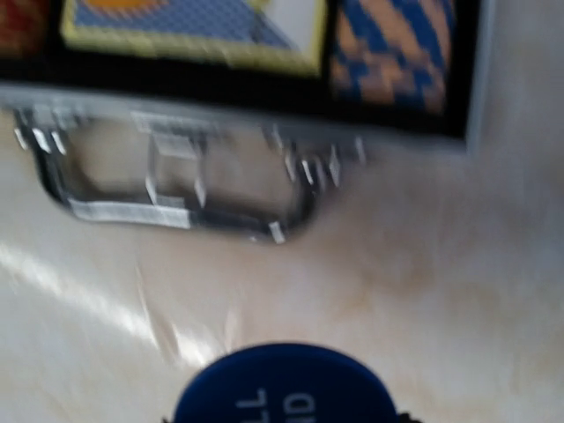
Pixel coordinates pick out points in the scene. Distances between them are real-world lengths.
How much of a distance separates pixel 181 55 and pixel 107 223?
74 millimetres

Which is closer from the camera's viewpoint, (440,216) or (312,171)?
(312,171)

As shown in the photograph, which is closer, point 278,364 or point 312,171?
point 278,364

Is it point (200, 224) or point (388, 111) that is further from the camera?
point (200, 224)

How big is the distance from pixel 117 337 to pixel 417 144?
141 mm

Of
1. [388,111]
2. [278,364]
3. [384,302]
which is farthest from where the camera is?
[384,302]

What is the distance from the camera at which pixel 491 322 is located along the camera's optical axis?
0.191 m

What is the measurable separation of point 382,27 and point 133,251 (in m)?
0.125

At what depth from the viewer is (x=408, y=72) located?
13.3cm

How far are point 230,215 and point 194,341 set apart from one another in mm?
57

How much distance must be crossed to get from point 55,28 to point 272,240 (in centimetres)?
11.1

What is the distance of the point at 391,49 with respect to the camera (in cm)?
13.2

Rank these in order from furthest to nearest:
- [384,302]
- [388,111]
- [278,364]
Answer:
[384,302] → [388,111] → [278,364]

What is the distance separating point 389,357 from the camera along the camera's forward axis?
189 millimetres

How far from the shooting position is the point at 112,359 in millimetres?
181

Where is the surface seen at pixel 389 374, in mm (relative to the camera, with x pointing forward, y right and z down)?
(190, 49, 72)

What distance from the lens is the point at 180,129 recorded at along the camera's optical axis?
145 millimetres

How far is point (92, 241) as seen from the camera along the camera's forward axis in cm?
17.5

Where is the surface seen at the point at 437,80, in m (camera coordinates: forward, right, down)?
(0.135, 0.051, -0.042)

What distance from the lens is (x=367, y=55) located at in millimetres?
136

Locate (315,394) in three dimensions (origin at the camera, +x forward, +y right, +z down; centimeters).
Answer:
(8.2, 0.7, 3.5)

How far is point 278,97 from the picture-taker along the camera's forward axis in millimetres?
143

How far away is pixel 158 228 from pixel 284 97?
7.4 cm
